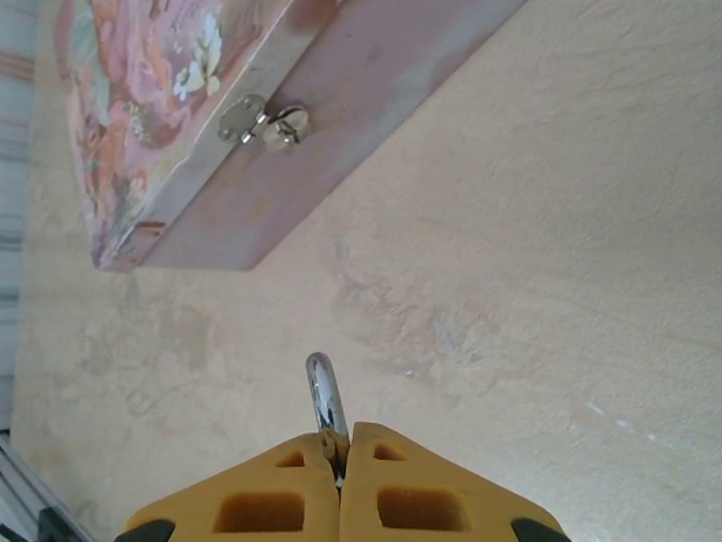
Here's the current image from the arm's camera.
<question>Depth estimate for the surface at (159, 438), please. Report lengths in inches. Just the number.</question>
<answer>15.0</answer>
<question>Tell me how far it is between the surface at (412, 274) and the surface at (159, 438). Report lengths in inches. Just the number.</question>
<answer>10.0</answer>
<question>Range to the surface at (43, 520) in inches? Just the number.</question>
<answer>20.4</answer>
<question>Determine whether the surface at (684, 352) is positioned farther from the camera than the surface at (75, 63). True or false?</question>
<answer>False</answer>
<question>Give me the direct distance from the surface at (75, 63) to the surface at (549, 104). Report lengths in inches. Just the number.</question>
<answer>9.7</answer>
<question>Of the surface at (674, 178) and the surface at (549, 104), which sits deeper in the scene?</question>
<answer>surface at (549, 104)</answer>
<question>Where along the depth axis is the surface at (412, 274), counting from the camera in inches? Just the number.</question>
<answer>9.1</answer>
